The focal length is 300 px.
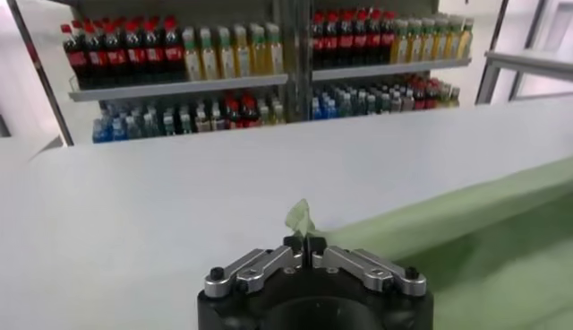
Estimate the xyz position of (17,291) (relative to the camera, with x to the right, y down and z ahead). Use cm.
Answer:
(-23.6, 10.7, 25.7)

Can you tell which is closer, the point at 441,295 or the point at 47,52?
the point at 441,295

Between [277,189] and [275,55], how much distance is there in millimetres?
1038

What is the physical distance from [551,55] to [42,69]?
6.430 ft

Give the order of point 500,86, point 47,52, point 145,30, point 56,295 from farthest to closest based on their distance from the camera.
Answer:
1. point 500,86
2. point 47,52
3. point 145,30
4. point 56,295

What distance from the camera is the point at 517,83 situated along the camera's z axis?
237.1cm

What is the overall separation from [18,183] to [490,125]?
78.6 cm

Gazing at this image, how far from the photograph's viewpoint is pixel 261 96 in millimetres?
1541

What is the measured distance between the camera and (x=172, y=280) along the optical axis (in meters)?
0.264

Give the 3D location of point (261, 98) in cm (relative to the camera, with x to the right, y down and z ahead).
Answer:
(-12.8, -37.0, 153.3)

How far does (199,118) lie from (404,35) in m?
1.030

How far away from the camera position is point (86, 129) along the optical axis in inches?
61.70

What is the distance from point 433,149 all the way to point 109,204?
1.563 ft

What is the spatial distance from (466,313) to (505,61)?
1456 millimetres

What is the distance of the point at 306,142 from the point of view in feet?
1.670

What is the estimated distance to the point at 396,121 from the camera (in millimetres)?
582

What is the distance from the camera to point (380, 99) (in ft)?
4.924

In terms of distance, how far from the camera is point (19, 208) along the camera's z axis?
0.363m

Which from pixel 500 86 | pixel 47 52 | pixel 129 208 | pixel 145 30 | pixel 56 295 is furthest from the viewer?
pixel 500 86

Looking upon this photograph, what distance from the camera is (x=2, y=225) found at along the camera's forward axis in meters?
0.335

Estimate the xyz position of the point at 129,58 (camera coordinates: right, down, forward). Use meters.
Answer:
(-0.627, -0.441, 1.168)

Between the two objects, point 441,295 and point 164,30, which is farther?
point 164,30

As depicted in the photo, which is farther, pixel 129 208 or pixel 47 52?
pixel 47 52
